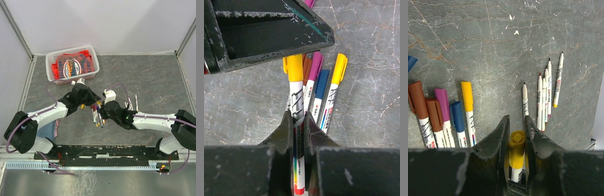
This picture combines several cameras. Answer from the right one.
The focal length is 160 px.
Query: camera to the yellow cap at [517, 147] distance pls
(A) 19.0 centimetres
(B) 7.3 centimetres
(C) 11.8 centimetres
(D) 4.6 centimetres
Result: C
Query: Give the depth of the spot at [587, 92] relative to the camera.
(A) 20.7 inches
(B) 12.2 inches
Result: A
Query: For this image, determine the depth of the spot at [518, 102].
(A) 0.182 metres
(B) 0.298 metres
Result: B
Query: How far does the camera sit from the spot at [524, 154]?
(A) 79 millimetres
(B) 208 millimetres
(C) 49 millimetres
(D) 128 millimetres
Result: D
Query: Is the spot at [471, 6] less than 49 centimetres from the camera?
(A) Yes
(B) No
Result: A
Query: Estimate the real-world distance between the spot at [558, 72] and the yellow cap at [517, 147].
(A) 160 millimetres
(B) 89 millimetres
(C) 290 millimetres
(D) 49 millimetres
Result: C
